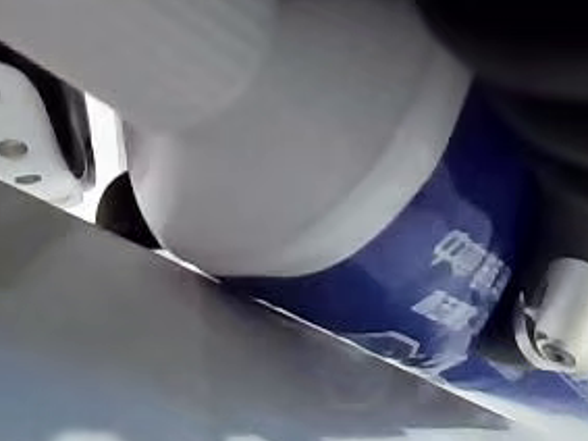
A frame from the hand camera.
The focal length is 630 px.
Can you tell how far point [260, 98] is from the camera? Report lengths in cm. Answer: Approx. 7.3 cm
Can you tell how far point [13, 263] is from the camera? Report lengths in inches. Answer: Approx. 3.9 in
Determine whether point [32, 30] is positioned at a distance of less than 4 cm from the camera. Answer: No
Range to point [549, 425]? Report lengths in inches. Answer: Approx. 5.8 in
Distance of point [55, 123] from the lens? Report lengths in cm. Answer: Approx. 12.3 cm
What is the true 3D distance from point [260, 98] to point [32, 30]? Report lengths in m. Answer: Approx. 0.025 m
